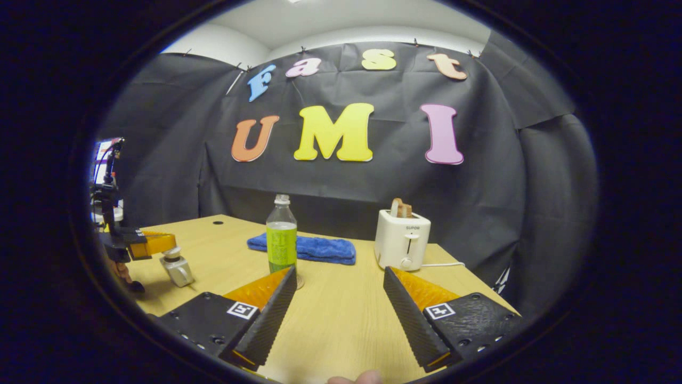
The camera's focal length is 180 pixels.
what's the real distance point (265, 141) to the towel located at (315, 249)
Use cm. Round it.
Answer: 68 centimetres
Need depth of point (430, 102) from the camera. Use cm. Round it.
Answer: 59 centimetres
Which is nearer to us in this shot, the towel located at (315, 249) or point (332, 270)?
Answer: point (332, 270)
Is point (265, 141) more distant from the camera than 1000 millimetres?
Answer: no
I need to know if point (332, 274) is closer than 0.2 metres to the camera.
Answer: no
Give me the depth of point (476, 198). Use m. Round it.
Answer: 0.53 metres
